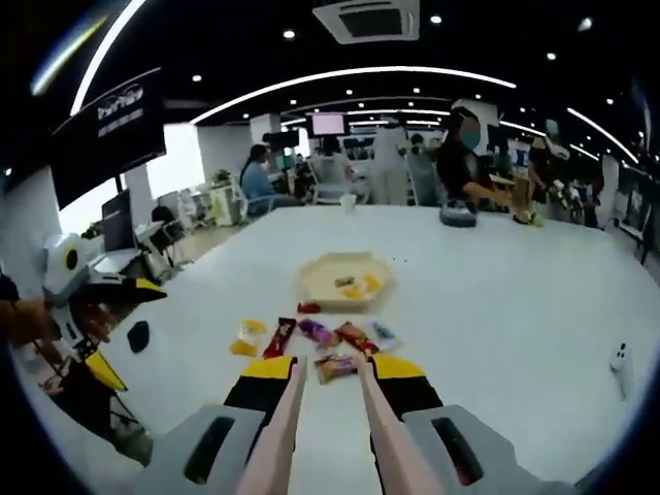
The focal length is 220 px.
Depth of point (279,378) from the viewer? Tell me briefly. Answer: Point (279,378) lies at roughly 0.08 metres from the camera.
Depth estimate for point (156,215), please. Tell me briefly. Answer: Seen from the camera, point (156,215) lies at a depth of 1.83 metres.
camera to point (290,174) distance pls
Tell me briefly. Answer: The depth of point (290,174) is 4.19 metres.
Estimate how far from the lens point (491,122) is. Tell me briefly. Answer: The depth of point (491,122) is 3.40 metres.
